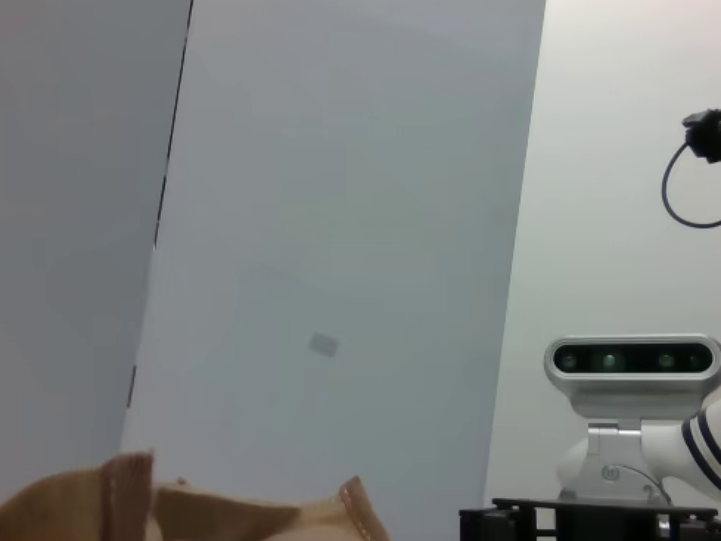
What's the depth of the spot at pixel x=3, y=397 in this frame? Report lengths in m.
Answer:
0.773 m.
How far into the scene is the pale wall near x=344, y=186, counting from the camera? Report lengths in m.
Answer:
1.016 m.
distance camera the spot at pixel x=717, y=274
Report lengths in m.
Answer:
0.974 m.
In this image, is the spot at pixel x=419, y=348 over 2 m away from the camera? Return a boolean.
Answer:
False
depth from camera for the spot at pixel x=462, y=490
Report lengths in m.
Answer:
1.054 m.
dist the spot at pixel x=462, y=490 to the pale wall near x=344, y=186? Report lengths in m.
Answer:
0.379 m.
